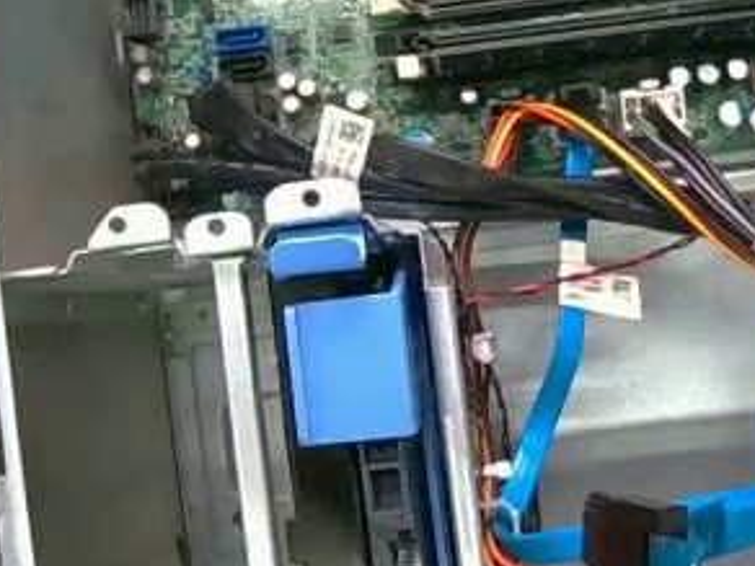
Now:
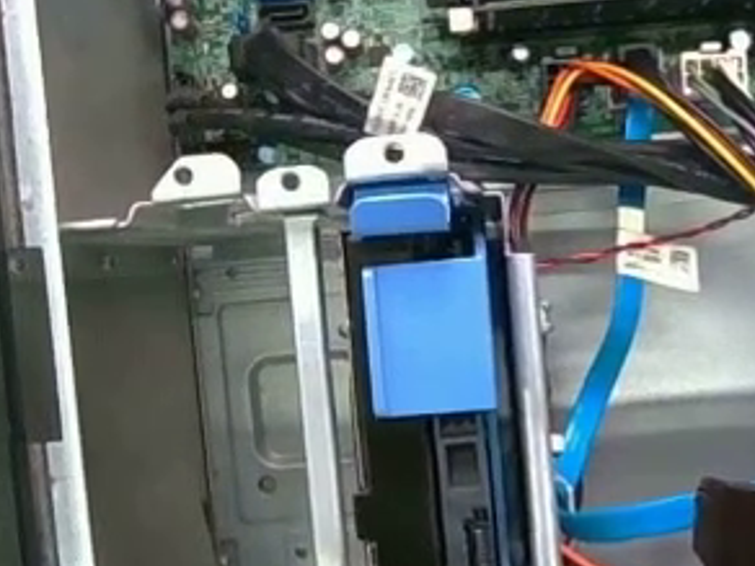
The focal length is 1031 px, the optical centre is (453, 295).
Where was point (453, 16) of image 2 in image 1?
[401, 63]
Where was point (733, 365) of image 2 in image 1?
[690, 390]
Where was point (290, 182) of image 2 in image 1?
[216, 227]
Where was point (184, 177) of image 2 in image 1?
[118, 225]
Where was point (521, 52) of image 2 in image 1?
[469, 95]
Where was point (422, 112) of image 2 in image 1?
[363, 156]
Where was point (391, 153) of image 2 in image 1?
[309, 198]
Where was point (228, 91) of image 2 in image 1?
[192, 141]
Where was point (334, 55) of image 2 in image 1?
[292, 104]
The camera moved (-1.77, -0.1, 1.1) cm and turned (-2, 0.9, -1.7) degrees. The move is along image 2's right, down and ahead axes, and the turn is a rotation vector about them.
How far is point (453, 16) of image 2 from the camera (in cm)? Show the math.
In image 1: (401, 63)
Lens distortion: small
With the camera's turn undone = (401, 63) rotated by (2, -0.9, 1.7) degrees = (392, 23)
Disparity in x = 392 - 453 = -61 px
Pixels from centre = 392 - 453 = -61 px
Depth = (focal length · move right - pixels from centre · move ahead) / disparity = (1031 · (-1.77) - (-61) · 1.1) / (-61) = (-1824.87 - (-67.1)) / (-61) = -1757.77 / (-61) = 28.8 cm
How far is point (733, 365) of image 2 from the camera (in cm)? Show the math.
In image 1: (690, 390)
Lens distortion: small
With the camera's turn undone = (690, 390) rotated by (2, -0.9, 1.7) degrees = (670, 360)
Disparity in x = 670 - 733 = -63 px
Pixels from centre = 670 - 453 = 217 px
Depth = (focal length · move right - pixels from centre · move ahead) / disparity = (1031 · (-1.77) - 217 · 1.1) / (-63) = (-1824.87 - 238.7) / (-63) = -2063.57 / (-63) = 32.8 cm
